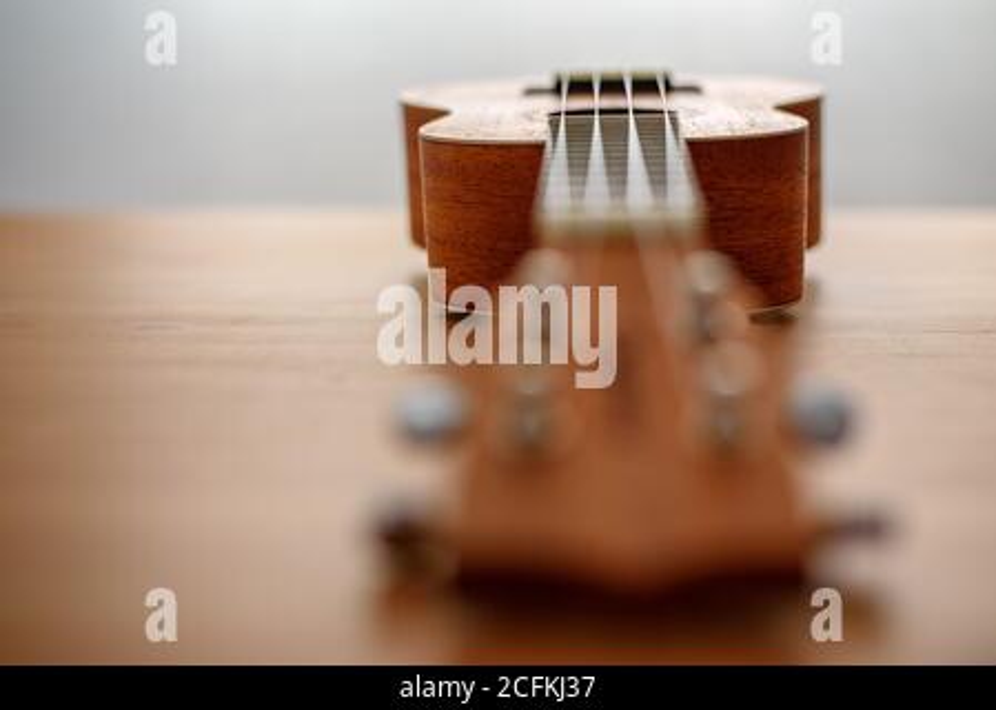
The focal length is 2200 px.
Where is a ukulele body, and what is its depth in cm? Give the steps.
Location: (509, 160)
Edge pixels: (411, 174), (819, 174)
Apparent size = 819 - 411 = 408 px
Physical size ≈ 17.4 cm
Distance from the camera = focal length · physical size / apparent size = 2200 · 17.4 / 408 = 93.8 cm
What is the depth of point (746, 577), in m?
0.51
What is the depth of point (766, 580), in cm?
51.1
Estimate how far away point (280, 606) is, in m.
0.57
